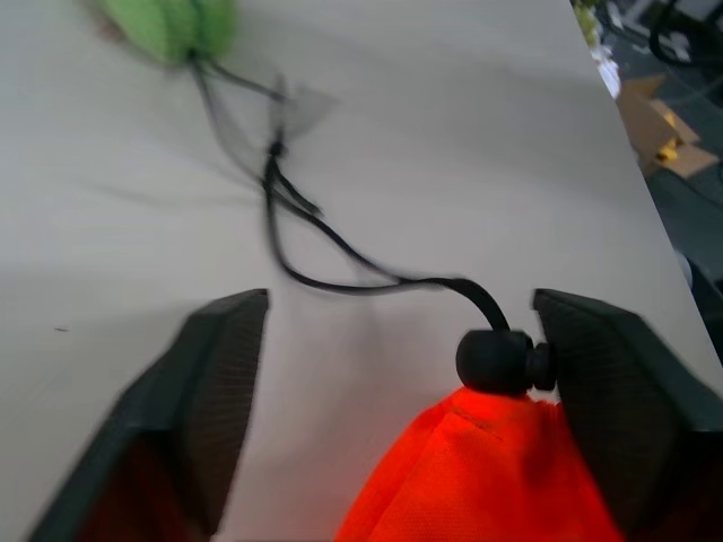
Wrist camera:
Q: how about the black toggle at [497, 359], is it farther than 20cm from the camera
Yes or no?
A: No
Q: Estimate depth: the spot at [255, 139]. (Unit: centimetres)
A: 15.6cm
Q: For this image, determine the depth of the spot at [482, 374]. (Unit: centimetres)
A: 9.3cm
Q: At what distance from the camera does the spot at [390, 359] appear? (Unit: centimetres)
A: 12.6cm
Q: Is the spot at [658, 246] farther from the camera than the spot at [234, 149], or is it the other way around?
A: The spot at [658, 246]
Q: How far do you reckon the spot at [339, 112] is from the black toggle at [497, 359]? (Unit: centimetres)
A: 12.3cm
